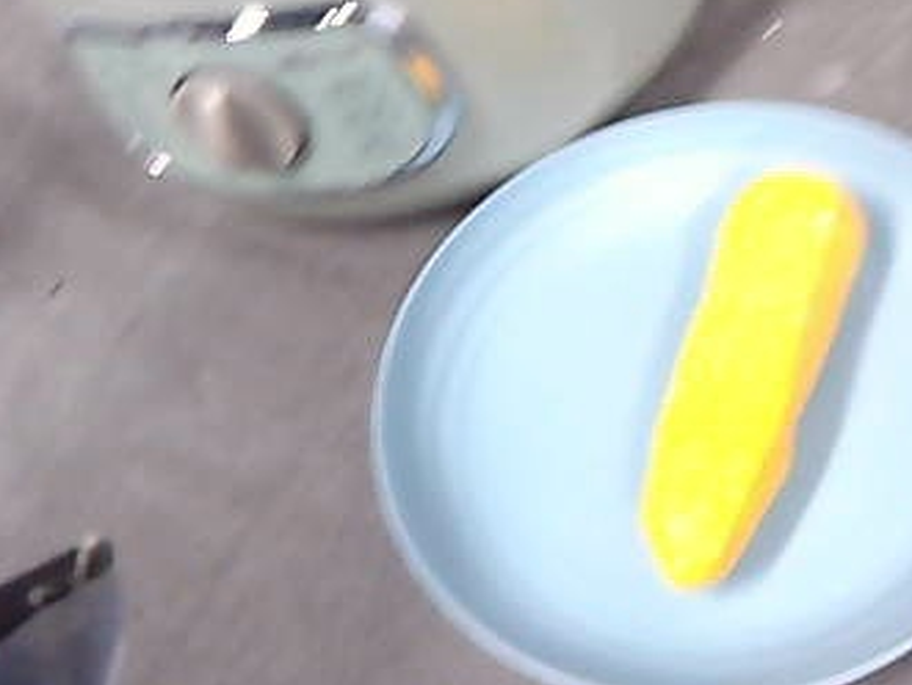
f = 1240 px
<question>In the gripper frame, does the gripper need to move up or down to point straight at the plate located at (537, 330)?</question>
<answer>down</answer>
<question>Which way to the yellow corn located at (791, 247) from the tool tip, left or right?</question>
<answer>right</answer>
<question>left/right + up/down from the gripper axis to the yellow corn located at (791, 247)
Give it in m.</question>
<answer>right by 0.066, down by 0.034</answer>
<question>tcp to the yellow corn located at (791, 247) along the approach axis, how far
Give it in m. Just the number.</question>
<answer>0.228</answer>
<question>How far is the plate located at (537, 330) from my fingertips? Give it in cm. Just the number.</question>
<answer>27.6</answer>
